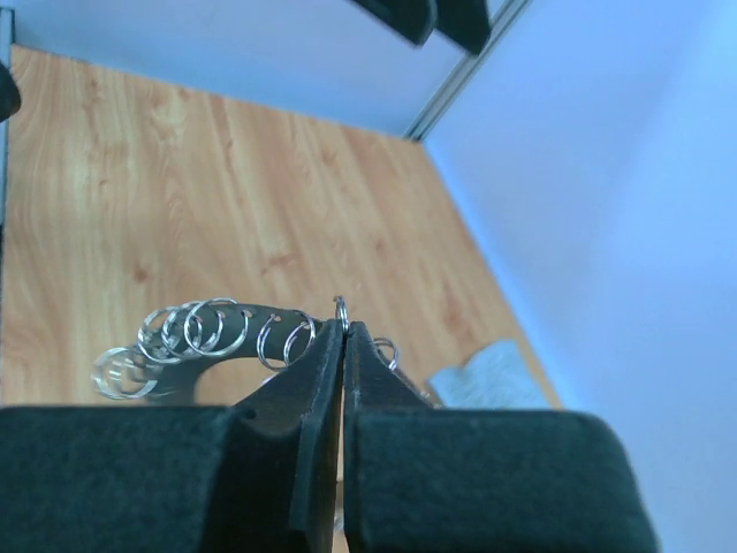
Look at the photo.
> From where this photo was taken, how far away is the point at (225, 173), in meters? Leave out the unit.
0.62
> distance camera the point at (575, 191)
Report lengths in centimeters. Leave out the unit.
73
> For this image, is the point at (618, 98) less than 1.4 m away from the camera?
yes
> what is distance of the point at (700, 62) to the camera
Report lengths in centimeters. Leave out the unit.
59
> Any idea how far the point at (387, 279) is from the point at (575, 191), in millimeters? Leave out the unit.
347
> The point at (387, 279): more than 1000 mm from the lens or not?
no
